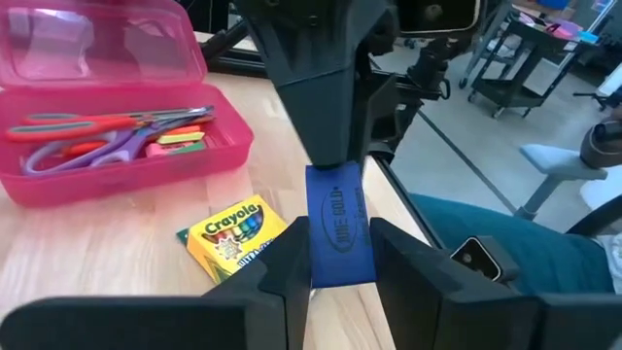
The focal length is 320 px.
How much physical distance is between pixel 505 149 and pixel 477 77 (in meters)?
1.01

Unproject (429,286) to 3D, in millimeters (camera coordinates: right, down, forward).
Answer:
(23, 22, 64)

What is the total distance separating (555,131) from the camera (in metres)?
3.38

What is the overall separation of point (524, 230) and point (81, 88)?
0.75 m

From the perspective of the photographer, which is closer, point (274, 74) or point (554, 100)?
point (274, 74)

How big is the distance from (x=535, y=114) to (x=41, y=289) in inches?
175.82

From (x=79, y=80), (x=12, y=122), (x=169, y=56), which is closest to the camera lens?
(x=12, y=122)

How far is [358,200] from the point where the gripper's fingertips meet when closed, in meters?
0.01

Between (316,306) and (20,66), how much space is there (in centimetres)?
38.1

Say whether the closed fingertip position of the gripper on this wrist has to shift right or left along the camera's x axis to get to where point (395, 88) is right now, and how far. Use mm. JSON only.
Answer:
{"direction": "right", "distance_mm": 35}

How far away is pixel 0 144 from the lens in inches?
10.02

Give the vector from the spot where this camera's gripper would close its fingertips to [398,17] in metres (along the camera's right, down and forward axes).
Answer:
(0.037, -0.108, 0.064)

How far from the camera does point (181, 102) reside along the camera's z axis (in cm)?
40.3

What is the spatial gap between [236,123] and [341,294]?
0.22m

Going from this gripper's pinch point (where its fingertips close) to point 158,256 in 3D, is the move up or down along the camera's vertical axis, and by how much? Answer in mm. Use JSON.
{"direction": "down", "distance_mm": 45}

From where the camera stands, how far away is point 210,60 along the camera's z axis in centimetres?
50.4

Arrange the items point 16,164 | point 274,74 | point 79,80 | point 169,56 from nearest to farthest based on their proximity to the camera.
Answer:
point 274,74 → point 16,164 → point 79,80 → point 169,56

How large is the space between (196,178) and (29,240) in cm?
14.0

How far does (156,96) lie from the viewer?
383 millimetres

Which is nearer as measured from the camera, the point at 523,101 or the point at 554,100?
the point at 523,101

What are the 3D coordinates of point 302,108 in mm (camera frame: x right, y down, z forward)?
(-4, -26, 117)

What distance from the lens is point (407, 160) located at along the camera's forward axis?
213.6cm

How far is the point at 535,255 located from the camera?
586mm

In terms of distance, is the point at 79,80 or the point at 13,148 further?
the point at 79,80

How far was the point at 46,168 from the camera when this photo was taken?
26.7 cm

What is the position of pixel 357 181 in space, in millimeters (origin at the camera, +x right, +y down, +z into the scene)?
(16, 1, 116)

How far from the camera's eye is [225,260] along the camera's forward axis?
0.24 metres
